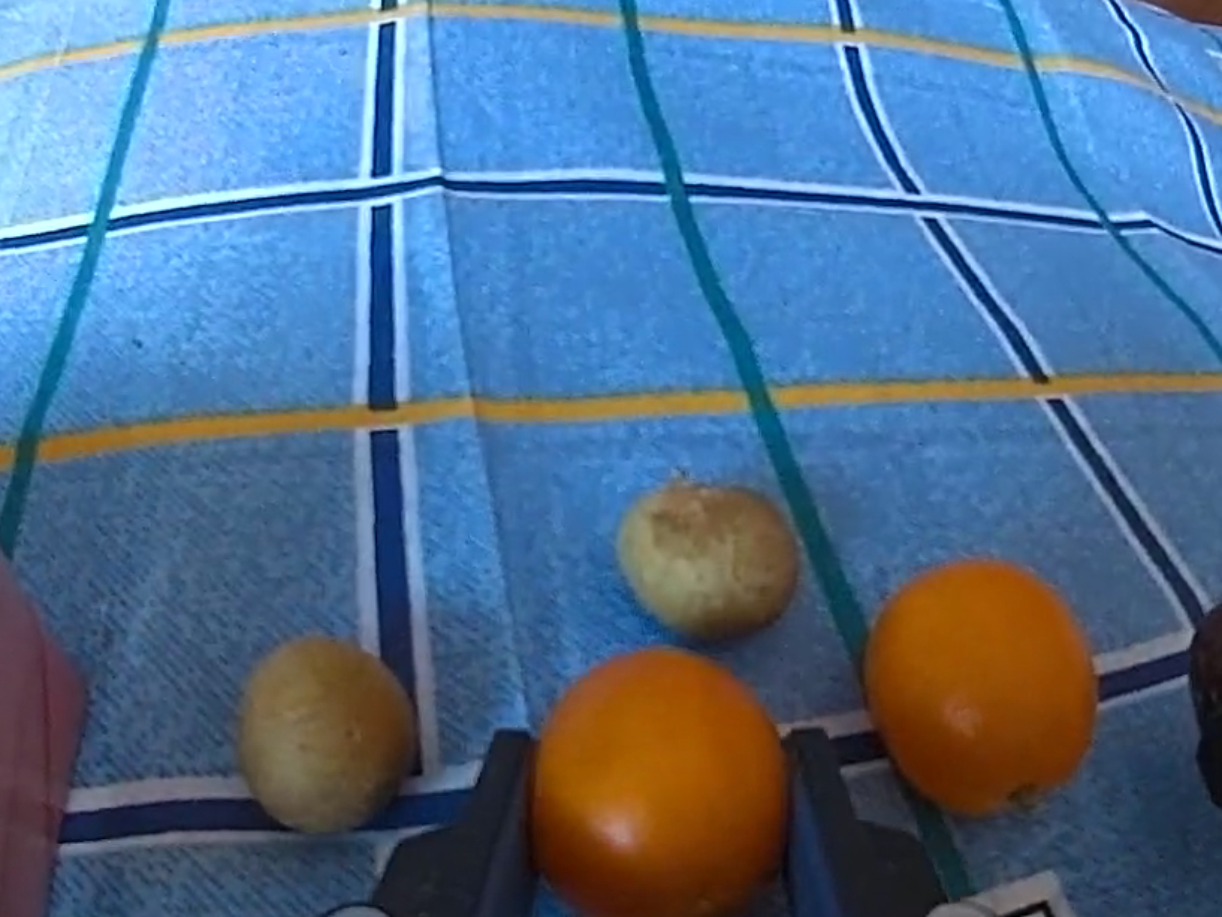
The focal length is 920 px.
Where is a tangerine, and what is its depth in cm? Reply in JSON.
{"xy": [655, 823], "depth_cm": 9.9}
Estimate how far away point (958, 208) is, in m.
0.257
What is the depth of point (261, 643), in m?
0.137
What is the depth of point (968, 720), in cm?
12.1
